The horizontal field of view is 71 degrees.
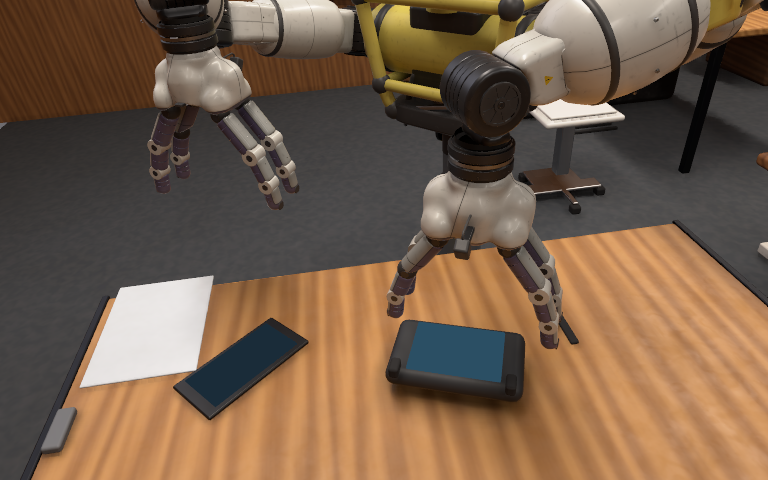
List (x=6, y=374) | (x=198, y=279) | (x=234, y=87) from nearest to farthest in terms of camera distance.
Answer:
(x=234, y=87) → (x=198, y=279) → (x=6, y=374)

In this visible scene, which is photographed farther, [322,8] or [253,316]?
[322,8]

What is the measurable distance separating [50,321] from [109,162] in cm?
159.7

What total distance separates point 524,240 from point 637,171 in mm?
2659

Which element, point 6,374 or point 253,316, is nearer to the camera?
point 253,316

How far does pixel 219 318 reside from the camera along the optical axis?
1069mm

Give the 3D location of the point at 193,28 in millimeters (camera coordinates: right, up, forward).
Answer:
(-279, 310, 788)

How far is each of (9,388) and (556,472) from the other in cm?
199.1

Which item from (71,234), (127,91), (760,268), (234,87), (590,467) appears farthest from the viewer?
(127,91)

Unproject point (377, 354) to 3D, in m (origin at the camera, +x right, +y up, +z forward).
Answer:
(-0.012, -0.205, 0.964)

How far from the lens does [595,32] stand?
1.899 ft

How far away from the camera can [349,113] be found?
13.143 ft

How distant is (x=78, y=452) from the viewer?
83.0 centimetres

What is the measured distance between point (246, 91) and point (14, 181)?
10.686 ft

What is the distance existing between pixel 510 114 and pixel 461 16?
0.756 metres

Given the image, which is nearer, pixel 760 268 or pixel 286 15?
pixel 286 15

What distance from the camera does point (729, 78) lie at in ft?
13.648

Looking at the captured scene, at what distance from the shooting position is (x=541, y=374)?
90.5 centimetres

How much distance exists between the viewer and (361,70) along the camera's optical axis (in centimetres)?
445.5

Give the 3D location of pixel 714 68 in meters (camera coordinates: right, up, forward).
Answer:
(1.616, 0.838, 2.631)

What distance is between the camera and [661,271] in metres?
1.112

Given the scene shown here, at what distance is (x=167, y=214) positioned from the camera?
2.912 m

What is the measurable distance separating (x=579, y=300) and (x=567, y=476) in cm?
38.9
